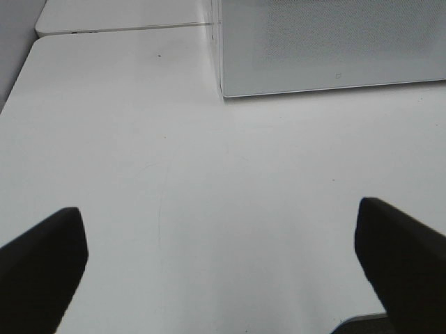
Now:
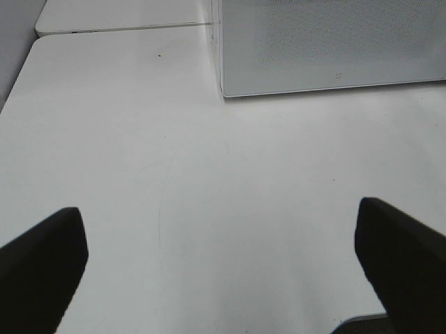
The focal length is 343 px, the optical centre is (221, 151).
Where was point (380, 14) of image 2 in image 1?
[380, 14]
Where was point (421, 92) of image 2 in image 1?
[421, 92]
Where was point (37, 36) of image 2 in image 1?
[38, 36]
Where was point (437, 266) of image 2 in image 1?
on the gripper
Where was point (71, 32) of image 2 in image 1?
[71, 32]
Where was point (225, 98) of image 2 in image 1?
[225, 98]
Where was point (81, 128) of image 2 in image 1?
[81, 128]
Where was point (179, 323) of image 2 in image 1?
[179, 323]
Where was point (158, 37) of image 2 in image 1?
[158, 38]
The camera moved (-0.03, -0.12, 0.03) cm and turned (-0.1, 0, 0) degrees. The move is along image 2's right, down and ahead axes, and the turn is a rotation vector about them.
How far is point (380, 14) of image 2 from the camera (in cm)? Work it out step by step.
Same point in image 1: (380, 14)
Lens distortion: small
Without the rotation = (380, 14) rotated by (0.1, 0, 0) degrees = (380, 13)
Shift in y = 13 - 14 = -1 px, too small to triangulate
Depth: about 45.3 cm
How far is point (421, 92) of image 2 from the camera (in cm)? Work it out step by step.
Same point in image 1: (421, 92)
Lens distortion: small
Without the rotation = (421, 92) rotated by (0.1, 0, 0) degrees = (421, 91)
Shift in y = 91 - 92 = -1 px, too small to triangulate
Depth: about 54.0 cm
